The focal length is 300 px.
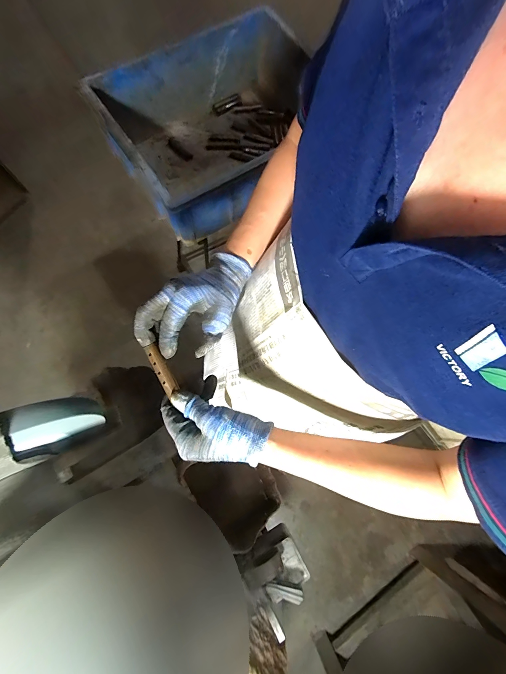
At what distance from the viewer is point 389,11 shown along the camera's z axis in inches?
5.42

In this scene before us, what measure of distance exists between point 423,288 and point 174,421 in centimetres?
27.0

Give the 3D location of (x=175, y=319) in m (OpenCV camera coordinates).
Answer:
(-0.085, -0.019, 0.331)

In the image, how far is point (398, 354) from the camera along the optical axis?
0.754ft

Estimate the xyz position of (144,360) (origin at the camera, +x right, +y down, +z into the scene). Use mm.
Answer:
(-492, 106, 1368)

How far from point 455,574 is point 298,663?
2.058ft

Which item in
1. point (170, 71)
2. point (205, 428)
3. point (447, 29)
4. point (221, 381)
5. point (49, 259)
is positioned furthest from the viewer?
point (49, 259)

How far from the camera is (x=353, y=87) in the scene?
20.4cm

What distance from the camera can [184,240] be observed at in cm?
69.2

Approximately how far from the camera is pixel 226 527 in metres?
0.634

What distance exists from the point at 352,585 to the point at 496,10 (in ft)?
4.912

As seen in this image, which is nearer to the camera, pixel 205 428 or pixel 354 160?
pixel 354 160

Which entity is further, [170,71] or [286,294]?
[170,71]

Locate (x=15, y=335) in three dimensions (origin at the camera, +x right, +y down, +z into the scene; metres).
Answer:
(-1.030, -0.007, 1.305)

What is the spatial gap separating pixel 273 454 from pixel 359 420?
0.156 metres

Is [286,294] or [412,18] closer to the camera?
[412,18]

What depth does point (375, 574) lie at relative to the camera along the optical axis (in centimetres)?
114.8

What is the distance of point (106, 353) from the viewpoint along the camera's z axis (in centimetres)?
130.8

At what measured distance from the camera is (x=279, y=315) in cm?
34.2

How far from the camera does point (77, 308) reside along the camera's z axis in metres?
1.395

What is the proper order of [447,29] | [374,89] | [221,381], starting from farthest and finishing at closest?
[221,381] → [374,89] → [447,29]

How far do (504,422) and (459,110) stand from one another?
17.9 centimetres

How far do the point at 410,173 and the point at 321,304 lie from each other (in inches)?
5.24
